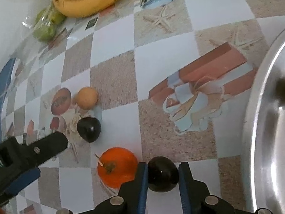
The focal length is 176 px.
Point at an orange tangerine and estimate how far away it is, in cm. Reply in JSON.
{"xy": [116, 170], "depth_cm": 13.5}
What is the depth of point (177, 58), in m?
0.162
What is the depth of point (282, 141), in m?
0.113
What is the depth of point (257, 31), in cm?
13.4
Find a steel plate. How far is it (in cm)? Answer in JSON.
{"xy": [262, 126], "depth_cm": 10.4}
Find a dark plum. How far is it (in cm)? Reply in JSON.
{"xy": [163, 174], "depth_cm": 12.7}
